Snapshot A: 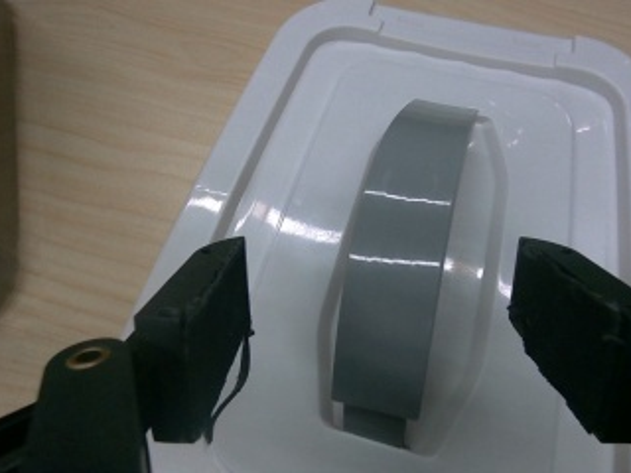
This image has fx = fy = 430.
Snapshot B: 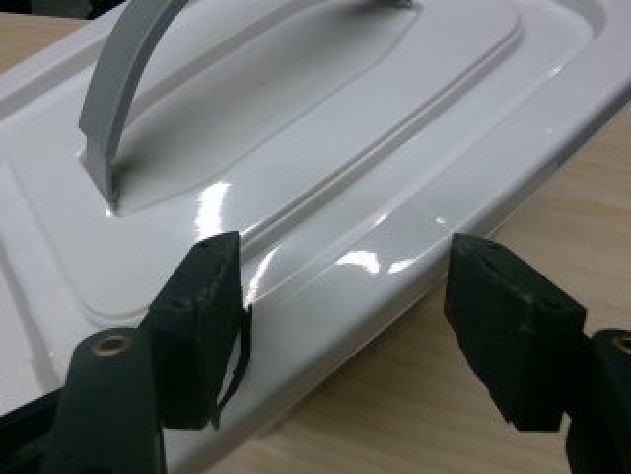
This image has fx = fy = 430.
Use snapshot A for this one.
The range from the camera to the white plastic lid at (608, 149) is 17.1 centimeters.
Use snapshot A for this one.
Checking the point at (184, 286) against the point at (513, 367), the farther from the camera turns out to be the point at (513, 367).
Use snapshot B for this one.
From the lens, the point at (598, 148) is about 27.0 centimeters away.
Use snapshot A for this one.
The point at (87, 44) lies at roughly 21.6 centimeters from the camera.
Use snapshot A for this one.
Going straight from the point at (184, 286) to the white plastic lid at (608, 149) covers 18.0 centimeters.
